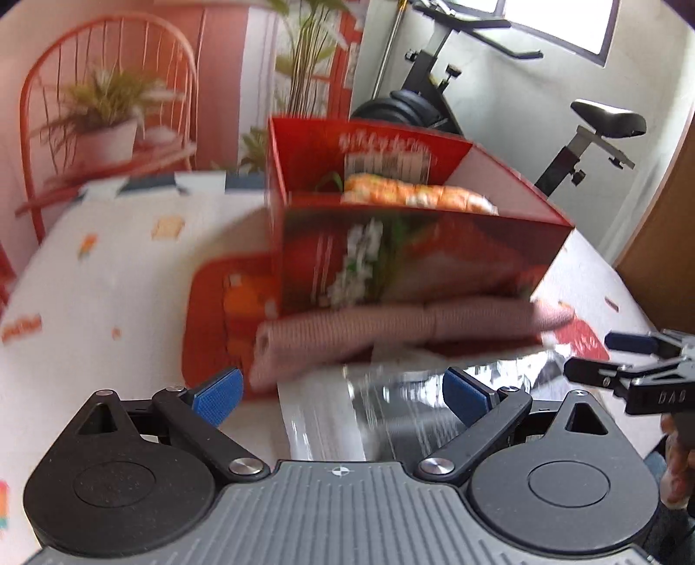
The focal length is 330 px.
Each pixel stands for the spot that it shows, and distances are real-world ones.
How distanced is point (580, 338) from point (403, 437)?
0.921ft

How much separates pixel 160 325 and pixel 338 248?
0.165 meters

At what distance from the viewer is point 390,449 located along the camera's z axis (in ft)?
0.625

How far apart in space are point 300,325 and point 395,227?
0.310ft

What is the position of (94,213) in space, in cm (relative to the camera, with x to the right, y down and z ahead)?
(-33.7, -11.1, 33.7)

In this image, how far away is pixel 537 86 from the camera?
2.511ft

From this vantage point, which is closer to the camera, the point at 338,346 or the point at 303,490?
the point at 303,490

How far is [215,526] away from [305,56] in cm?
84.5

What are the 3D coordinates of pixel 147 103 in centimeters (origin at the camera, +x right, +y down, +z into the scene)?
(-37.9, -37.5, 46.7)

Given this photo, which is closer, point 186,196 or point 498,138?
point 186,196

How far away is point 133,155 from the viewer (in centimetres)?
51.5

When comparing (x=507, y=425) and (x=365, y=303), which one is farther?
(x=365, y=303)

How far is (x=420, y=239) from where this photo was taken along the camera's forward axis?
0.228 m

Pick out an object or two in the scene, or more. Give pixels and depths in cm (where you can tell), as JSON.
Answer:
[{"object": "exercise bike", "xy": [608, 121]}, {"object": "folded pink cloth", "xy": [391, 333], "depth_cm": 23.5}, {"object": "clear plastic packet", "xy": [391, 413]}, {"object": "red box", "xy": [417, 257], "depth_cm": 24.0}, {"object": "chair", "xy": [109, 109], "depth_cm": 41.3}, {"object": "table", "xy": [109, 278], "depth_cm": 26.6}]

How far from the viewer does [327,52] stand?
2.125ft

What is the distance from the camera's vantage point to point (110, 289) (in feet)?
0.845

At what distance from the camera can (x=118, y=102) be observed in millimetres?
419

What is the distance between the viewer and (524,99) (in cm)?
82.3
